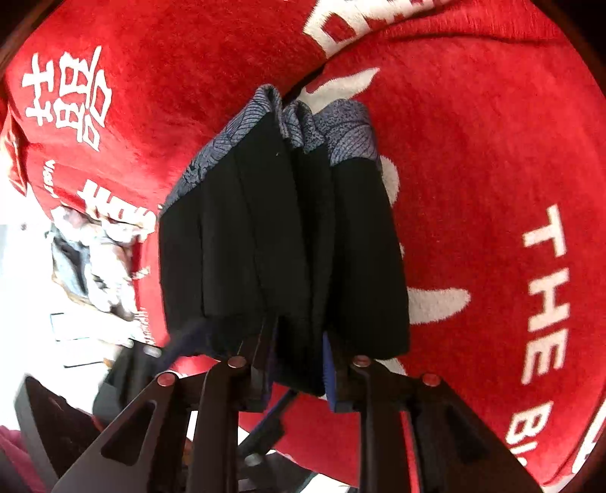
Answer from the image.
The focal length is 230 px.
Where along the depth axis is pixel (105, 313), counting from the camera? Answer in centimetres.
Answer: Estimated at 61 cm.
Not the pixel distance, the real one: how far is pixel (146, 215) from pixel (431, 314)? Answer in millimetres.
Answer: ~711 mm
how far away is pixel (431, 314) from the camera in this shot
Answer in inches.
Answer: Looks like 5 in.
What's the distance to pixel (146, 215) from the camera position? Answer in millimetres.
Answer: 573 mm from the camera.
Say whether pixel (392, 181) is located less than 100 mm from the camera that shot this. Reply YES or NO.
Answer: NO
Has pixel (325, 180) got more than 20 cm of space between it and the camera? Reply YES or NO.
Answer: NO
